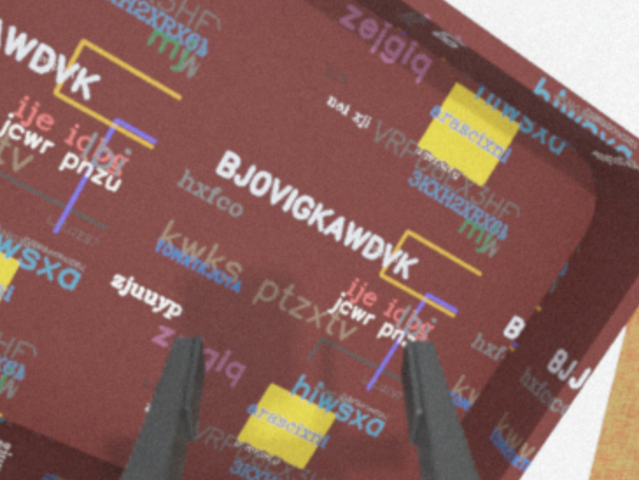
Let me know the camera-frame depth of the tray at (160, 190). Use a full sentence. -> The distance from the camera to the tray at (160, 190) comes out to 23.8 centimeters.
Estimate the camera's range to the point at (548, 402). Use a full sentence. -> In this image, the depth of the point at (548, 402) is roughly 24.6 centimeters.
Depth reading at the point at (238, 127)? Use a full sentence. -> From where the picture was taken, the point at (238, 127) is about 23.8 centimeters away.
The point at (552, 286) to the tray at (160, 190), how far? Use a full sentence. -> Measured point to point, the point at (552, 286) and the tray at (160, 190) are 15.5 centimeters apart.
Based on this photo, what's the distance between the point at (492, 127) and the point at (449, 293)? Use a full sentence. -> The direct distance between the point at (492, 127) and the point at (449, 293) works out to 6.5 centimeters.
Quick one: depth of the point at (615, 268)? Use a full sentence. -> The camera sees the point at (615, 268) at a depth of 25.0 centimeters.
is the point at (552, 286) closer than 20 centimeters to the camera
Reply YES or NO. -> NO
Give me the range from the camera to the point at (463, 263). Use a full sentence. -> The distance between the lens and the point at (463, 263) is 26.7 centimeters.
